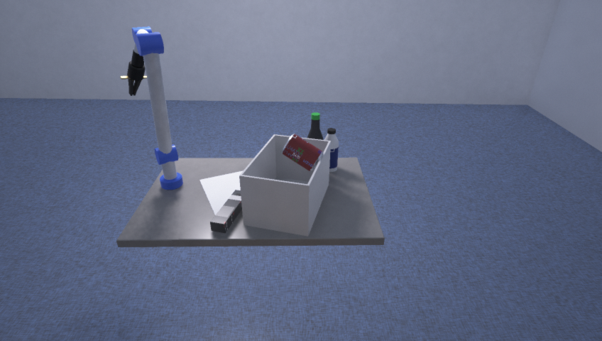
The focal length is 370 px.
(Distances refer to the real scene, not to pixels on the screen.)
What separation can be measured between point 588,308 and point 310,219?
66.26 inches

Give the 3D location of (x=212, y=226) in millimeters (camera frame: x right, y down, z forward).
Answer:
(-255, 161, 1060)

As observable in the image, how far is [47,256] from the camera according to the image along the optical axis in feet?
6.995

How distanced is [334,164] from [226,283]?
0.996 metres

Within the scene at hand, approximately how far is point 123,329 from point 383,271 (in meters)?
1.337

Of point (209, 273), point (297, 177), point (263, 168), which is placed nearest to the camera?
point (263, 168)

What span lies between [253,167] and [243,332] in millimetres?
969

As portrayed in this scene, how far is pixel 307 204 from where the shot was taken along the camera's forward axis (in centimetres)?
100.3

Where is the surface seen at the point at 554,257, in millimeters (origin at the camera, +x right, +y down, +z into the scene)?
(1482, 508, 2144)

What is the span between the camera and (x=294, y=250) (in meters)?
2.186

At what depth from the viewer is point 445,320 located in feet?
5.766

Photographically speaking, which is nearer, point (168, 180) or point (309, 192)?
point (309, 192)

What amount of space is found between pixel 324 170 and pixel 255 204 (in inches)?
10.48

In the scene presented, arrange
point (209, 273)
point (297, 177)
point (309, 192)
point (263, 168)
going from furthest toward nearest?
point (209, 273), point (297, 177), point (263, 168), point (309, 192)

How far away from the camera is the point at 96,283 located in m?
1.947

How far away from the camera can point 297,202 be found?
1.010m

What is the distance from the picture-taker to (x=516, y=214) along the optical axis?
251.4 cm

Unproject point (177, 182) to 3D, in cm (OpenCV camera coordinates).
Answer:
(-42.5, 4.0, 126.8)

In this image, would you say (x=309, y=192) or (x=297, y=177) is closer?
(x=309, y=192)

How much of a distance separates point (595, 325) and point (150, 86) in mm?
2182

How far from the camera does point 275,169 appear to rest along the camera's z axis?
4.323 feet

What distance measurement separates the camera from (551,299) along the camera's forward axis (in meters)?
1.871
